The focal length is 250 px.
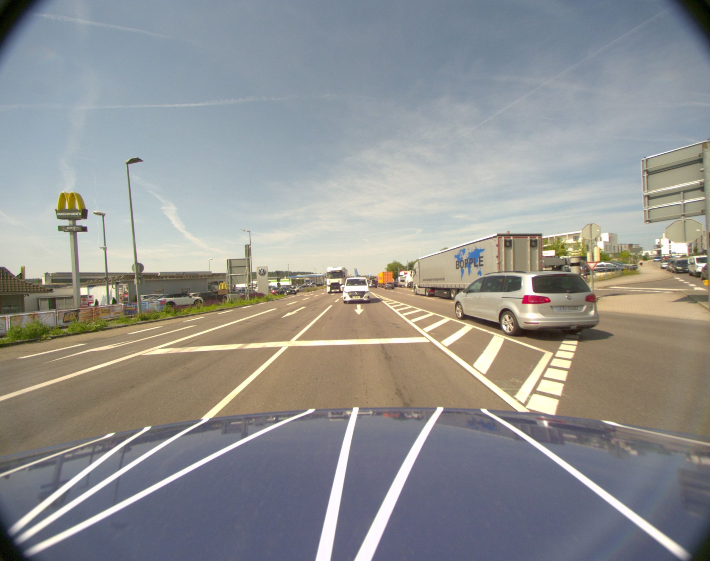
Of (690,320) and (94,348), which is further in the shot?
(690,320)

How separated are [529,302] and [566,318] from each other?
844mm

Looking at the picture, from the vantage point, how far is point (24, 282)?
17176 mm

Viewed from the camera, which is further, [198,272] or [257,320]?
[198,272]

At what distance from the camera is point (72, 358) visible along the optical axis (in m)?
6.93

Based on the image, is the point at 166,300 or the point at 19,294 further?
the point at 166,300

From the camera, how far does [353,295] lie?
1719 centimetres

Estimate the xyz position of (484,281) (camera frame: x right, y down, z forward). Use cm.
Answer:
(753, -9, 1471)

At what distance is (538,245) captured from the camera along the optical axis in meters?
12.5

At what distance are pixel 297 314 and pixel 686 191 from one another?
56.3 feet

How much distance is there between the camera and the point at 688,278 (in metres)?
23.2

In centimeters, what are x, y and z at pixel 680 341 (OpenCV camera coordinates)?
(803, 145, 618)

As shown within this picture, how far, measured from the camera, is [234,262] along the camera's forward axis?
942 inches

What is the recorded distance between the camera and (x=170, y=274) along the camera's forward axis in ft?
113

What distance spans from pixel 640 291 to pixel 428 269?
1461cm

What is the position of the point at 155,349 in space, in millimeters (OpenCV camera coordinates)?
(-5837, 1926, 7250)

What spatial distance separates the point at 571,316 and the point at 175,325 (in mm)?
15060

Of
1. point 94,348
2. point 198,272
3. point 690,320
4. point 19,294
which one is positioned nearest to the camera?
point 94,348

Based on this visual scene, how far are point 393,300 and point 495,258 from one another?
9.12m

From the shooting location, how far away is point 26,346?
9145 mm

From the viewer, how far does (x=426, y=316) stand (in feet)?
37.1

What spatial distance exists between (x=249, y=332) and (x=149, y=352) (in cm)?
283

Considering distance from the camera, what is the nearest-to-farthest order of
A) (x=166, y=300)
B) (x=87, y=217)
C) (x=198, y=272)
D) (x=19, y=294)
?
(x=19, y=294)
(x=166, y=300)
(x=87, y=217)
(x=198, y=272)
